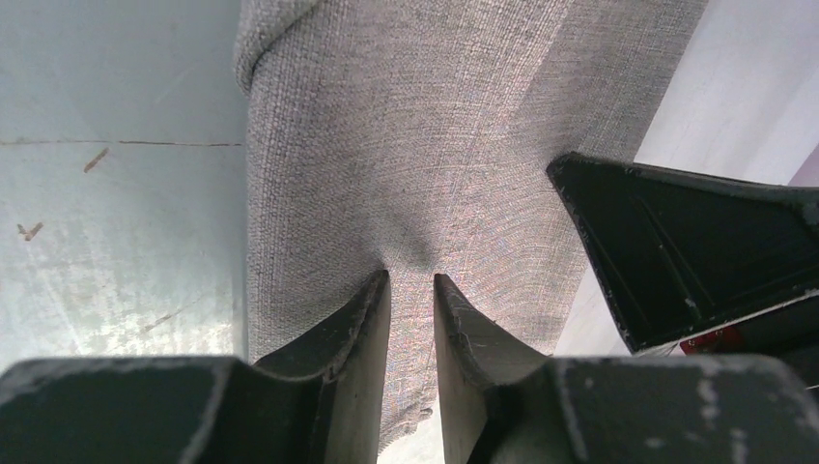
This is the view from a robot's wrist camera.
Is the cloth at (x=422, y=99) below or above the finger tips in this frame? above
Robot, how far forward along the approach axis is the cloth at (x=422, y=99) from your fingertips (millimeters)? 19
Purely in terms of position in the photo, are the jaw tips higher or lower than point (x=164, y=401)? higher
